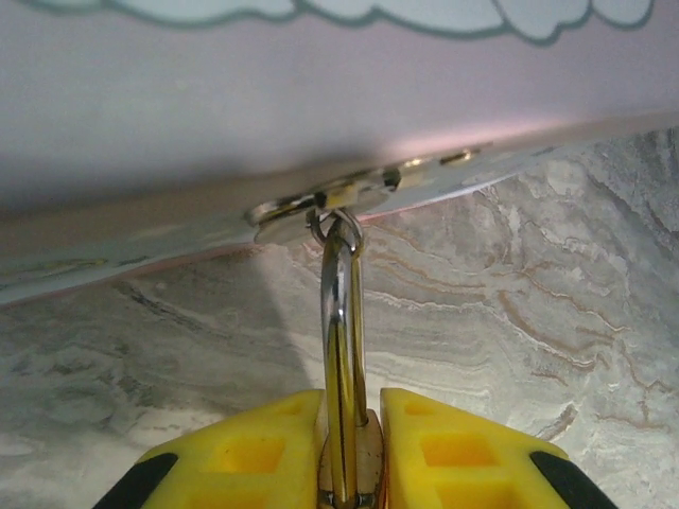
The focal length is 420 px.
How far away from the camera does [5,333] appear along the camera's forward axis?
0.078 meters

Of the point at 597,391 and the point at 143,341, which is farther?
the point at 597,391

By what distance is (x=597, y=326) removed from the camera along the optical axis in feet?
0.516

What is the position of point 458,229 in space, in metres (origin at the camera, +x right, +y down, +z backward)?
(0.036, -0.008, -0.133)

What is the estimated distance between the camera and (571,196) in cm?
16.2

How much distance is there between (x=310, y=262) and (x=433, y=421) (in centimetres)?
5.1

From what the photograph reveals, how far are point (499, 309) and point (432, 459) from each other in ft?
0.255

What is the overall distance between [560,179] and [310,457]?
144 mm

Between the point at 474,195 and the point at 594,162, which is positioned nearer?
the point at 474,195

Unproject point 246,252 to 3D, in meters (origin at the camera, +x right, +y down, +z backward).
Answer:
(-0.024, -0.001, -0.101)

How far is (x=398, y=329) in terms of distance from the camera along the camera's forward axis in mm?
117

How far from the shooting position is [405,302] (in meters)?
0.119

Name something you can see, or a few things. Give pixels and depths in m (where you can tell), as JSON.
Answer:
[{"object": "silver shackle", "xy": [342, 317], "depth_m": 0.060}, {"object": "pastel tin", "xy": [317, 95]}, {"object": "padlock", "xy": [367, 458], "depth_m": 0.067}]

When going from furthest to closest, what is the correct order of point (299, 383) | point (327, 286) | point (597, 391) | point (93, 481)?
point (597, 391), point (299, 383), point (93, 481), point (327, 286)

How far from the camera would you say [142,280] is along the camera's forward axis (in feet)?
0.294

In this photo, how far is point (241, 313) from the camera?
0.323 feet

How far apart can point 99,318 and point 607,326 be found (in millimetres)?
171

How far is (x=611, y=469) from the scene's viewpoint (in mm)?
149
